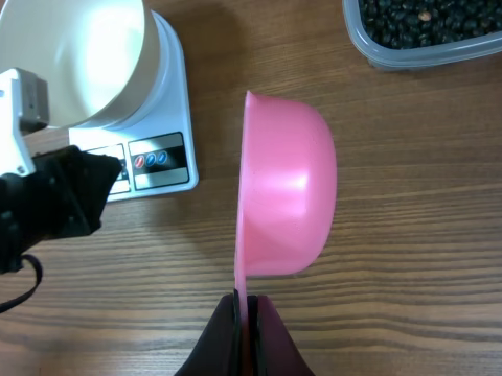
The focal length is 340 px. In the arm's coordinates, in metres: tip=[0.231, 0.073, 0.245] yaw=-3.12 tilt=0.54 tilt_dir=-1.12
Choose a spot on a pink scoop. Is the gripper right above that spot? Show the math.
Pink scoop: pixel (288, 157)
Where the gripper would land: (308, 235)
Error right in the picture: about 0.011 m, after correcting for the viewing angle (in raw pixels, the point is left of the landing spot)
Error up in the picture: about 0.044 m
Picture right, in the arm's axes = (cos(yaw), sin(yaw)) = (cos(-3.12), sin(-3.12)) = (-1.000, -0.022)
Picture up, in the arm's axes = (-sin(yaw), cos(yaw)) = (0.022, -1.000)
Move = error right * picture right + error up * picture up = 0.011 * (-1.000, -0.022) + 0.044 * (0.022, -1.000) = (-0.010, -0.044) m
New position = tip + move = (0.231, 0.073) + (-0.010, -0.044) = (0.221, 0.029) m
Distance to move = sqrt((-0.010)^2 + (-0.044)^2) = 0.045 m
Lined up (within 0.02 m)? 0.045 >= 0.02, so no
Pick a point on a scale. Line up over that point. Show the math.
Scale: pixel (149, 140)
Where the gripper would land: (308, 235)
Error right in the picture: about -0.171 m
Error up in the picture: about 0.101 m
Picture right, in the arm's axes = (cos(yaw), sin(yaw)) = (cos(-3.12), sin(-3.12)) = (-1.000, -0.022)
Picture up, in the arm's axes = (-sin(yaw), cos(yaw)) = (0.022, -1.000)
Move = error right * picture right + error up * picture up = -0.171 * (-1.000, -0.022) + 0.101 * (0.022, -1.000) = (0.173, -0.097) m
New position = tip + move = (0.231, 0.073) + (0.173, -0.097) = (0.404, -0.024) m
Distance to move = sqrt(0.173^2 + (-0.097)^2) = 0.198 m
Lined up before moving (within 0.02 m)? 0.198 >= 0.02, so no
